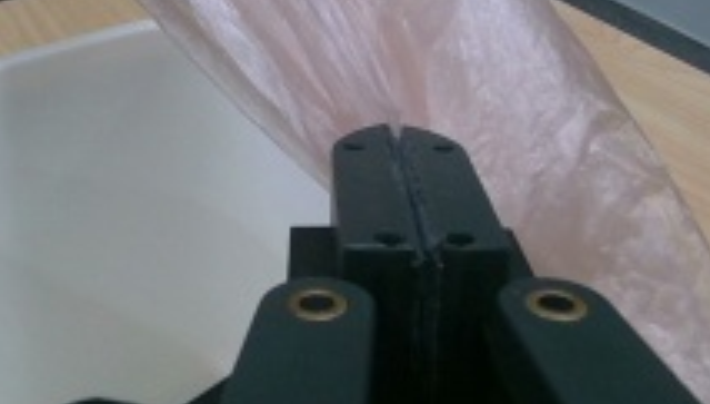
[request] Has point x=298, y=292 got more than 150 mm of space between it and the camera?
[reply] no
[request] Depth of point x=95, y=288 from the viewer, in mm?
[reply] 230 mm
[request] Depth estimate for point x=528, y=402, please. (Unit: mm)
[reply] 66 mm
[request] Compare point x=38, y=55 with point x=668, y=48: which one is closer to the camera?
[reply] point x=38, y=55
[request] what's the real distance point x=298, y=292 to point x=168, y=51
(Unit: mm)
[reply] 157 mm
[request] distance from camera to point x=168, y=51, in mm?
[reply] 212 mm
